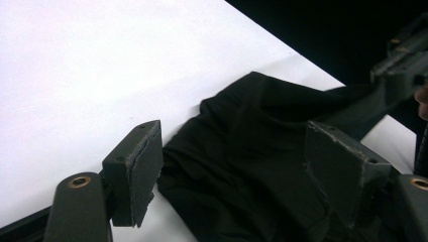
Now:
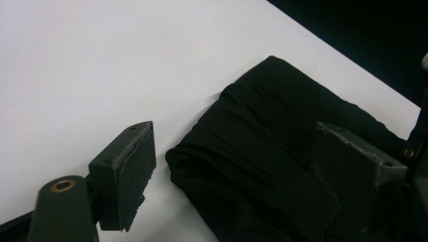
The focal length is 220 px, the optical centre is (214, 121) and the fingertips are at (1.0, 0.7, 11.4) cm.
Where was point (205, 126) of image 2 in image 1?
[185, 136]
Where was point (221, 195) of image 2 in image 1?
[204, 203]
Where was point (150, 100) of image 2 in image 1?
[139, 116]
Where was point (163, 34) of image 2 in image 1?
[151, 54]
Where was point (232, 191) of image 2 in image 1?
[214, 199]
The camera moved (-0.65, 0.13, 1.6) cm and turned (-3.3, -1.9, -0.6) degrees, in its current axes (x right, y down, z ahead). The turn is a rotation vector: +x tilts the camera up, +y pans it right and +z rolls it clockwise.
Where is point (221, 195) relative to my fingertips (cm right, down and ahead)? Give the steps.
In image 1: (204, 203)
Lens distortion: small
With the camera's turn undone = (204, 203) rotated by (3.3, 1.9, 0.6) degrees = (211, 189)
Disparity in x = 211 - 221 = -10 px
Pixels from centre = 211 - 214 = -3 px
Depth = (focal length * move right - pixels from centre * move ahead) / disparity = (220 * (-0.65) - (-3) * 1.6) / (-10) = (-143 - (-4.8)) / (-10) = -138.2 / (-10) = 13.8 cm
Right of the camera = (x - centre x) * depth / focal length = (221 - 214) * 13.8 / 220 = 0.4 cm
Down from the camera = (y - centre y) * depth / focal length = (195 - 121) * 13.8 / 220 = 4.6 cm
From the fingertips = (right, down, depth) - fingertips = (0.4, 4.6, 13.8) - (1.0, 0.7, 11.4) = (-0.6, 3.9, 2.4) cm
Between the fingers? no
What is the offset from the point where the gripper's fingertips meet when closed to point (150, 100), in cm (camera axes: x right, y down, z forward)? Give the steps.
In image 1: (139, 116)
Lens distortion: small
With the camera's turn undone = (139, 116) rotated by (3.3, 1.9, 0.6) degrees = (147, 103)
Disparity in x = 147 - 150 = -3 px, too small to triangulate
Depth by eye: about 17.1 cm
Right of the camera = (x - centre x) * depth / focal length = (150 - 214) * 17.1 / 220 = -5.0 cm
Down from the camera = (y - centre y) * depth / focal length = (100 - 121) * 17.1 / 220 = -1.6 cm
From the fingertips = (right, down, depth) - fingertips = (-5.0, -1.6, 17.1) - (1.0, 0.7, 11.4) = (-6.0, -2.3, 5.7) cm
Between the fingers? no
